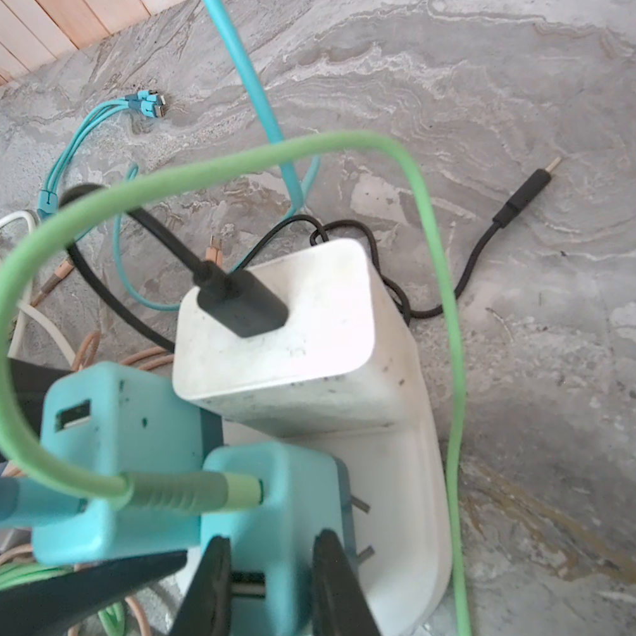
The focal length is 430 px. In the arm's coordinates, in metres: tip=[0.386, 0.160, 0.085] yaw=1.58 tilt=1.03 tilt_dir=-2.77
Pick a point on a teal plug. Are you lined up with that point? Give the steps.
Teal plug: at (272, 533)
Going straight down, the gripper lands at: (256, 557)
Gap right in the image ≈ 0.007 m
Gap up in the image ≈ 0.005 m
Image right, in the arm's axes = (cos(yaw), sin(yaw)) = (cos(1.58), sin(1.58)) = (-0.009, 1.000)
Image up, in the arm's axes = (-sin(yaw), cos(yaw)) = (-1.000, -0.009)
Move = gap right · image right + gap up · image up = 0.007 · (-0.009, 1.000) + 0.005 · (-1.000, -0.009) = (-0.005, 0.007) m
Target = tip + move = (0.386, 0.160) + (-0.005, 0.007) = (0.381, 0.167) m
Distance to move = √((-0.005)² + 0.007²) = 0.009 m
Lined up (within 0.02 m)? 0.009 < 0.02, so yes
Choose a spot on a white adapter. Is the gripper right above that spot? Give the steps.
White adapter: at (322, 383)
Going straight down, the gripper lands at: (256, 557)
Gap right in the image ≈ 0.022 m
Gap up in the image ≈ 0.032 m
Image right, in the arm's axes = (cos(yaw), sin(yaw)) = (cos(1.58), sin(1.58)) = (-0.009, 1.000)
Image up, in the arm's axes = (-sin(yaw), cos(yaw)) = (-1.000, -0.009)
Move = gap right · image right + gap up · image up = 0.022 · (-0.009, 1.000) + 0.032 · (-1.000, -0.009) = (-0.032, 0.022) m
Target = tip + move = (0.386, 0.160) + (-0.032, 0.022) = (0.354, 0.182) m
Distance to move = √((-0.032)² + 0.022²) = 0.039 m
Lined up (within 0.02 m)? 0.039 ≥ 0.02, so no
